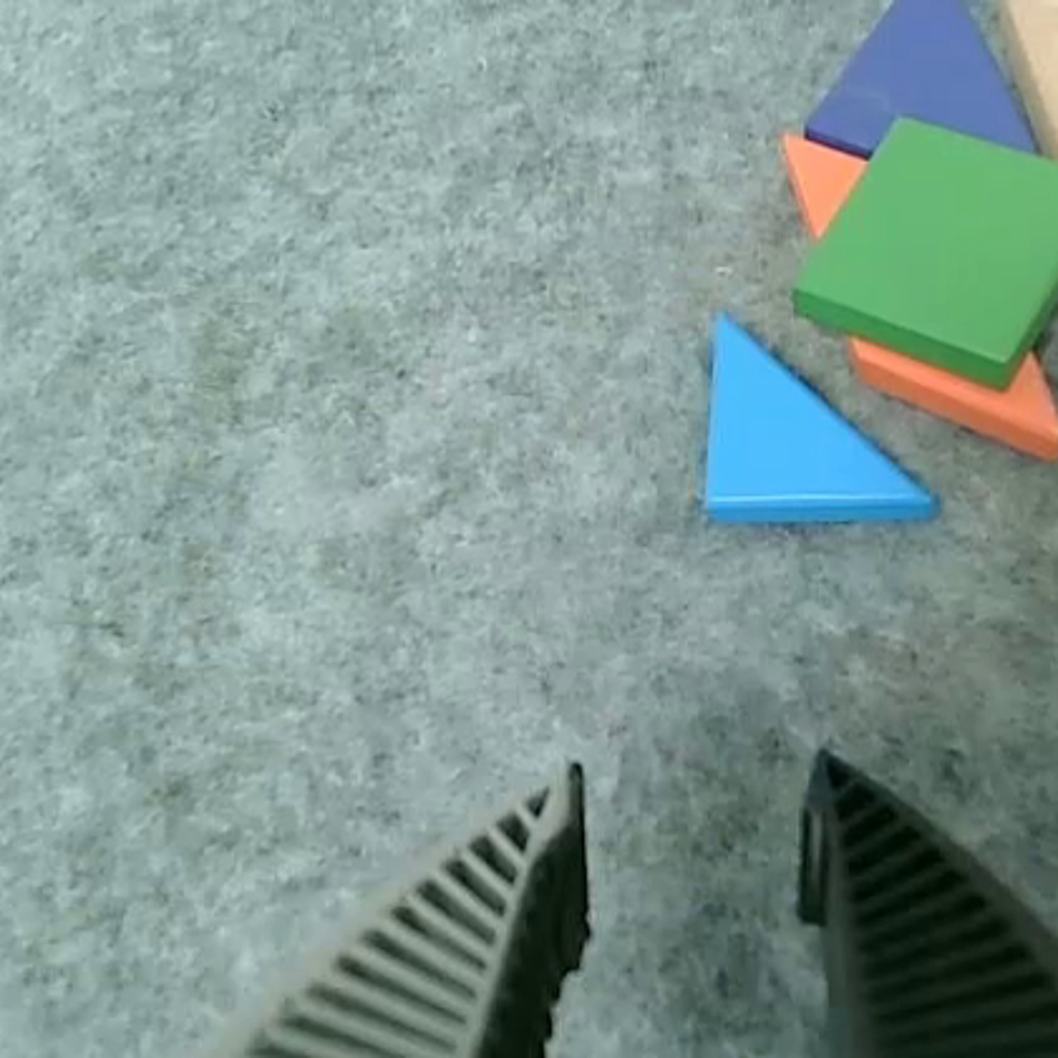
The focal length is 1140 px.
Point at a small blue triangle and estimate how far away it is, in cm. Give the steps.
Location: (789, 459)
Opposite edges: (737, 519), (832, 409)
Size in the image = sqrt((832 - 737)^2 + (519 - 409)^2) = 145 px
Actual size ≈ 2.1 cm
Distance from the camera = focal length * actual size / size in the image = 1140 * 2.1 / 145 = 16.5 cm
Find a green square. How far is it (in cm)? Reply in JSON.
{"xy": [945, 263], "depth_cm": 16.2}
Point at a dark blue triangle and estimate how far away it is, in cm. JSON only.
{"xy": [923, 64], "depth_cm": 18.4}
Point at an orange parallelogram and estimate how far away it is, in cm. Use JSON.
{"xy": [1018, 414], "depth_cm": 15.8}
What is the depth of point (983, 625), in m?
0.154
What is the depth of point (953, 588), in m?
0.156
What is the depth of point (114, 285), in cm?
19.1
